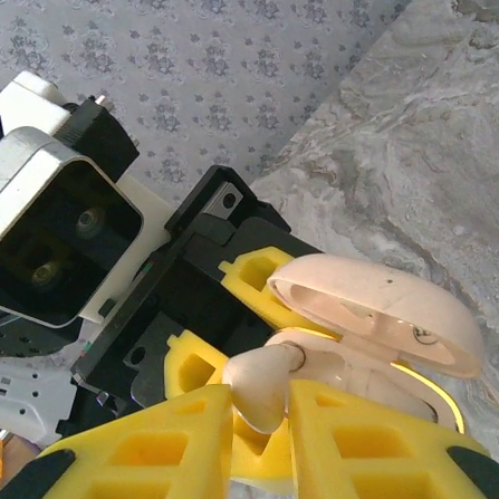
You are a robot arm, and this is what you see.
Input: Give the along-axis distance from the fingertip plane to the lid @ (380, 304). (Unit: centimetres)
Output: 1.1 centimetres.
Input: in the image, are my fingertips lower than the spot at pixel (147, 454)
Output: No.
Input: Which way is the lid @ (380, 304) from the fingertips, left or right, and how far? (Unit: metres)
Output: 0.026 metres to the right.
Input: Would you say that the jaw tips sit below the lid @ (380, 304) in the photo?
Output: Yes.
